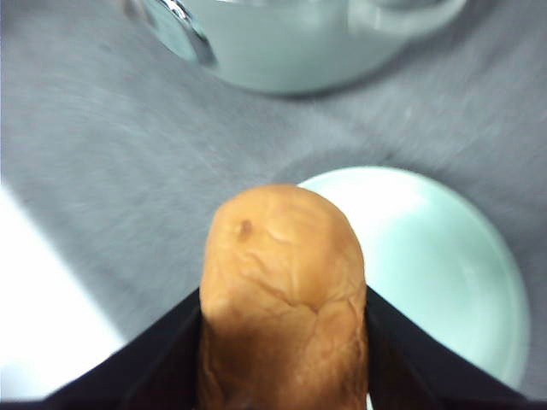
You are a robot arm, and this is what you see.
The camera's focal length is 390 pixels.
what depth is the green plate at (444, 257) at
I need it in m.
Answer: 0.288
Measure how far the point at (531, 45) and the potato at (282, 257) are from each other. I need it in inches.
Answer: 13.3
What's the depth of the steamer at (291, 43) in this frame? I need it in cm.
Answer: 24.0
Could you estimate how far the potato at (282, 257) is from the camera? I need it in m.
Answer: 0.096
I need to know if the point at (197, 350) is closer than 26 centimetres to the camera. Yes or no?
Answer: yes
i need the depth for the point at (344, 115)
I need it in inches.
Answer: 12.8
